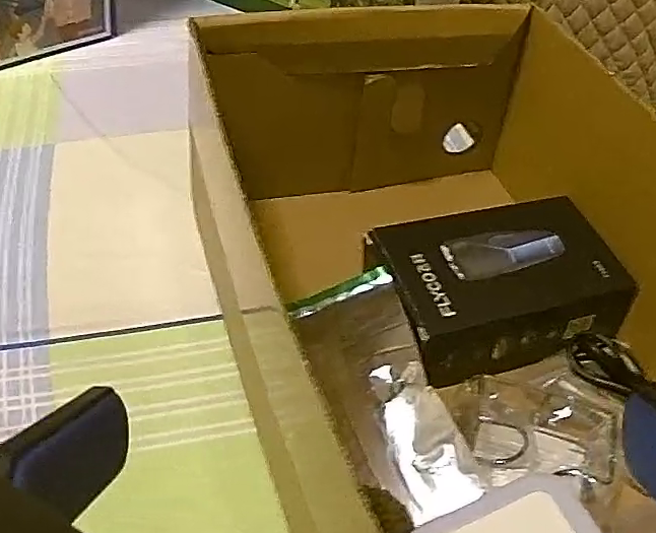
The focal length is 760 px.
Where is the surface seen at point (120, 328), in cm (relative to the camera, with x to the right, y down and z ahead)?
(-11.2, 3.4, 39.9)

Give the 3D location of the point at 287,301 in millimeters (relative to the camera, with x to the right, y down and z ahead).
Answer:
(-22, 19, 423)

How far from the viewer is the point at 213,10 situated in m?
0.663

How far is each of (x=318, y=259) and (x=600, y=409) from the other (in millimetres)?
186

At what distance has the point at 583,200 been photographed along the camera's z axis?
1.402ft

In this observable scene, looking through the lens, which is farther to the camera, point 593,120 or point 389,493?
point 593,120

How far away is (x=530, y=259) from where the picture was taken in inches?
15.42

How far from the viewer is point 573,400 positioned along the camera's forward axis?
14.05 inches

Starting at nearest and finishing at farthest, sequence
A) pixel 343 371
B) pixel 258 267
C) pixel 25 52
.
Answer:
pixel 258 267 < pixel 343 371 < pixel 25 52

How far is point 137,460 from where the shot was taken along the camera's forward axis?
342 mm

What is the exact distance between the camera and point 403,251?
1.281 ft

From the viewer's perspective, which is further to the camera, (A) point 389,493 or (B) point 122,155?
(B) point 122,155

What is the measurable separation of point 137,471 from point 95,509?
0.028 metres

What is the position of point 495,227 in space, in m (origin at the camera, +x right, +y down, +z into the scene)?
(0.091, -0.021, 0.407)

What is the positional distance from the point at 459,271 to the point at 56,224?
0.246 m

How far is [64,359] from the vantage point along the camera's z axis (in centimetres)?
37.9

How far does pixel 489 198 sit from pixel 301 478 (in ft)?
0.984

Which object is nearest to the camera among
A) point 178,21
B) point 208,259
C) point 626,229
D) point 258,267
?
point 258,267

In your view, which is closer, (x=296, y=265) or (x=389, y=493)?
(x=389, y=493)

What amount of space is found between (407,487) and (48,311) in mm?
224

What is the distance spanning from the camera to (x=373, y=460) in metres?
0.300

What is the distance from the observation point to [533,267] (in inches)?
15.30

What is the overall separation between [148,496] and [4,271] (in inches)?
6.73
